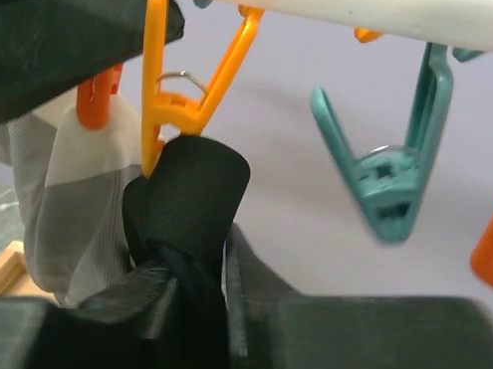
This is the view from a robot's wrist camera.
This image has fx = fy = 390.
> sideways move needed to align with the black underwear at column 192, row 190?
4 millimetres to the left.
